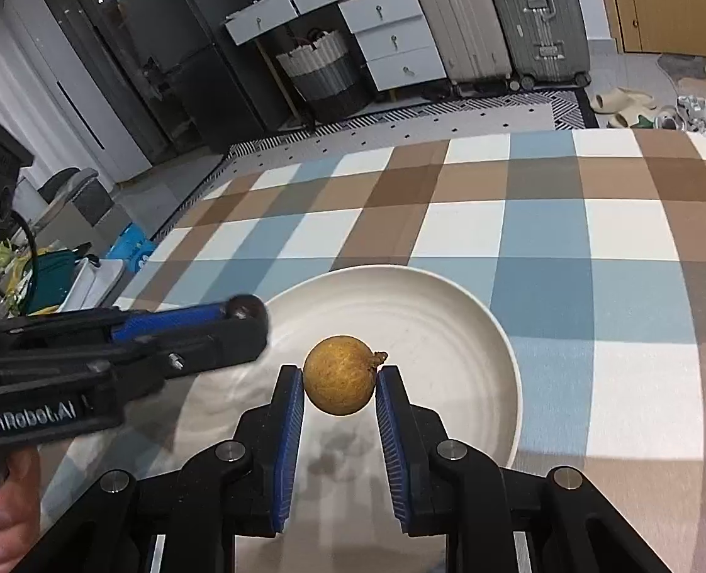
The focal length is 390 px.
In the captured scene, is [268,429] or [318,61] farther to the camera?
[318,61]

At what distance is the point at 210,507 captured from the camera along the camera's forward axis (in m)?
0.06

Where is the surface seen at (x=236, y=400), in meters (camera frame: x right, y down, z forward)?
(-0.078, 0.077, 0.244)

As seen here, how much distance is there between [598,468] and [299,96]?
228.9cm

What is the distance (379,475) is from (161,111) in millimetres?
3039

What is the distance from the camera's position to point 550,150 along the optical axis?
1.015ft

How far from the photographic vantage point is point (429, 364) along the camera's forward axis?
0.21 meters

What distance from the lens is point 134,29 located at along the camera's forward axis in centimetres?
173.1

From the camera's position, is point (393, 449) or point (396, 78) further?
point (396, 78)

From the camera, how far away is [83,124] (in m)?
2.64

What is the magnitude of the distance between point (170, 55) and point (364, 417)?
2.46 m

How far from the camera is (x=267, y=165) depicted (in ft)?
5.99

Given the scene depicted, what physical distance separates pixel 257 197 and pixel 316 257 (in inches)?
7.32

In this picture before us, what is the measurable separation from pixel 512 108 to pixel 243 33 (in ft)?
4.53

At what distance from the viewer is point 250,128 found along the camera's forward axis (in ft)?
6.98

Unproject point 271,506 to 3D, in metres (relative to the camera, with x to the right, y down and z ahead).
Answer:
(-0.016, 0.043, 0.066)

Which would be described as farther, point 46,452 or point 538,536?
point 46,452

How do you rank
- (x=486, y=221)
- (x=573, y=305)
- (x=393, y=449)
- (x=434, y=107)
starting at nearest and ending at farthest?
(x=393, y=449), (x=573, y=305), (x=486, y=221), (x=434, y=107)

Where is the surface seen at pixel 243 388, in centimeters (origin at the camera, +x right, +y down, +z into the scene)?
(-7.4, 6.9, 24.8)

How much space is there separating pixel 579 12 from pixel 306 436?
170.3 cm

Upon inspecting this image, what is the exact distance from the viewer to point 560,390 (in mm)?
175

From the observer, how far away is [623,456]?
13.7cm

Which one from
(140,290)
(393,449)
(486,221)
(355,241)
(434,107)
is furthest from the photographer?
(434,107)
